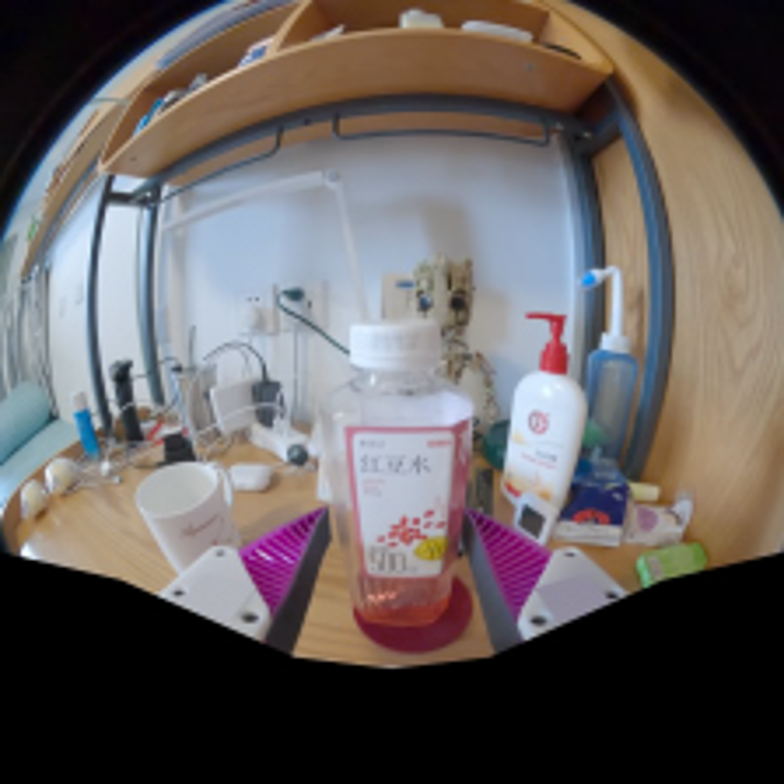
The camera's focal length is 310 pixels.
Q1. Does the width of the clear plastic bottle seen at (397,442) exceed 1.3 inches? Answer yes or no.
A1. yes

